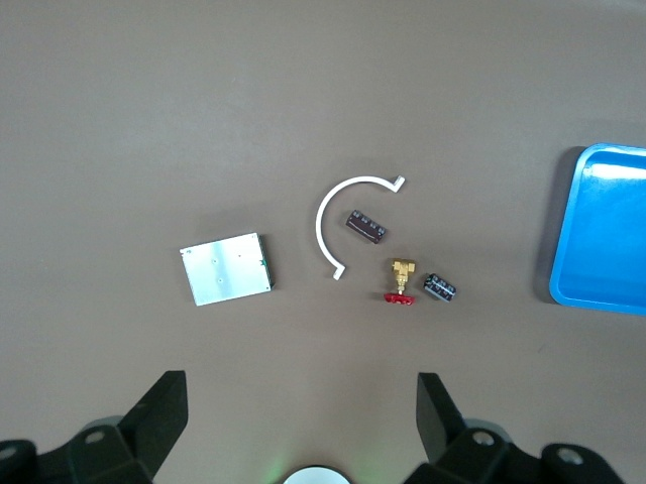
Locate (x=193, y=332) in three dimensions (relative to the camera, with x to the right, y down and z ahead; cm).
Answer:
(-23.8, 15.4, 69.8)

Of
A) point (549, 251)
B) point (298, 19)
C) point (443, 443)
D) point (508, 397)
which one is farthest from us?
point (508, 397)

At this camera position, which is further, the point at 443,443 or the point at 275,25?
the point at 275,25

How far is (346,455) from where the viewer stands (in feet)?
2.399

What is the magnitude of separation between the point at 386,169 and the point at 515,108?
0.228m

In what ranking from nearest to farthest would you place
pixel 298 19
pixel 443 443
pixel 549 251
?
pixel 443 443 < pixel 298 19 < pixel 549 251

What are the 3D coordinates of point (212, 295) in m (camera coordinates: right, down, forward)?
(-0.188, 0.082, 0.647)

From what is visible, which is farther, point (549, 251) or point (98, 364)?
point (98, 364)

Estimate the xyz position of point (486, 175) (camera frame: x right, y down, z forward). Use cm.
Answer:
(26.4, -11.6, 64.4)

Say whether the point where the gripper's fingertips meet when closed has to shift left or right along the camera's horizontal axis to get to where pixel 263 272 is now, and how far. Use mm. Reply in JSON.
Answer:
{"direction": "left", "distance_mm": 91}

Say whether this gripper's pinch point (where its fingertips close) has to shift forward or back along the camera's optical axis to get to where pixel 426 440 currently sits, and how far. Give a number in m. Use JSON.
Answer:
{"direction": "back", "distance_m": 0.030}

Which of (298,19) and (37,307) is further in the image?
(37,307)

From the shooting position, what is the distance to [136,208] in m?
0.665

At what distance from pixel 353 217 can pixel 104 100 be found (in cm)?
45.2

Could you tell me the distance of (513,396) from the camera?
705 millimetres

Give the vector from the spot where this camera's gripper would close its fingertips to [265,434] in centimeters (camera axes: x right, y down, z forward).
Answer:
(-10.2, 28.9, 56.3)

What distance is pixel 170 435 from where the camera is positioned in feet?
0.447

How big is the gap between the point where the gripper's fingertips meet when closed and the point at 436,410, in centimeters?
6.3

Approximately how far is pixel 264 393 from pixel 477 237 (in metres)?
0.469

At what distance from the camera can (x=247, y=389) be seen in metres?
0.713

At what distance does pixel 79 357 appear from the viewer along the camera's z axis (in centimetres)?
70.9

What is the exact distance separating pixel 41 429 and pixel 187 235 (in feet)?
1.561

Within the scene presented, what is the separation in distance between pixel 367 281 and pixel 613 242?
417mm

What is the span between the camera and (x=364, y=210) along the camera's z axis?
0.657 m

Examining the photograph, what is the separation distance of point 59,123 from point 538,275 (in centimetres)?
84.9

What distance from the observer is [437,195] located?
651 millimetres

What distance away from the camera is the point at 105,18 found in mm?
617
